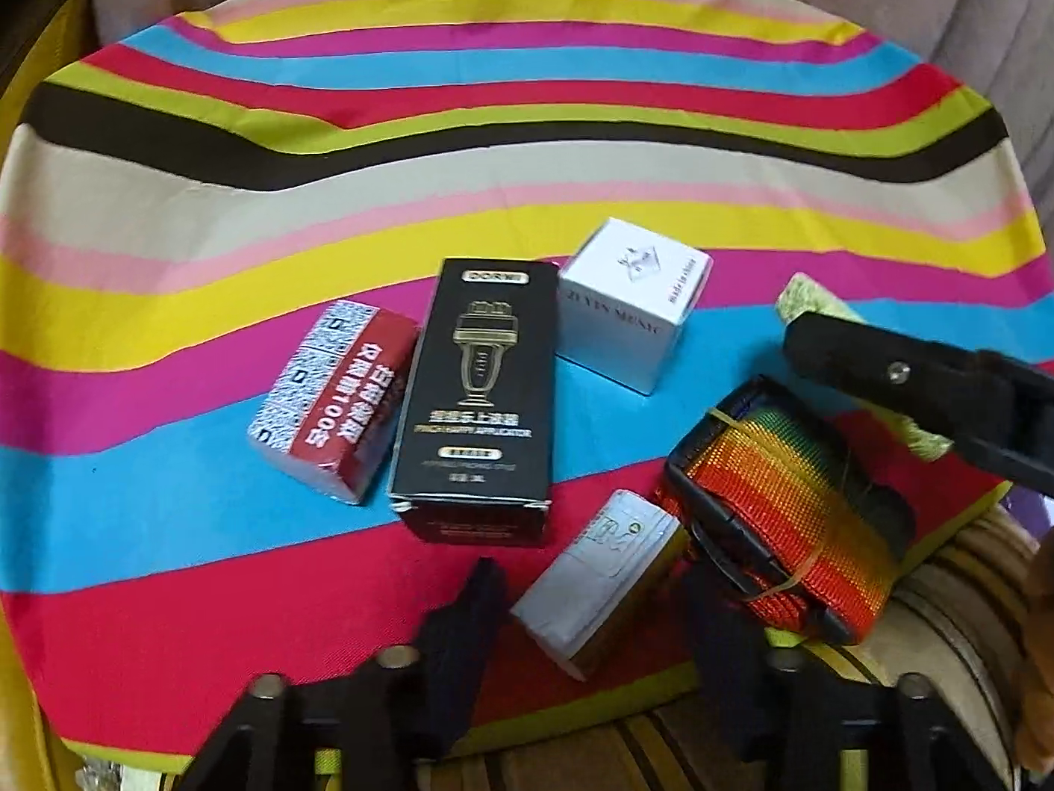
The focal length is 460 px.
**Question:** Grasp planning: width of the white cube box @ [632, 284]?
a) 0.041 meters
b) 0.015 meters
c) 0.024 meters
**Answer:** a

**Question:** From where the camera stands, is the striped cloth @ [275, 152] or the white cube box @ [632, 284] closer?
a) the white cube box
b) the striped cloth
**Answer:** a

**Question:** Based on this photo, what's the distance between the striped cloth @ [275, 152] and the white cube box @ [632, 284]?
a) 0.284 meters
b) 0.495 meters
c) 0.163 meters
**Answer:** a

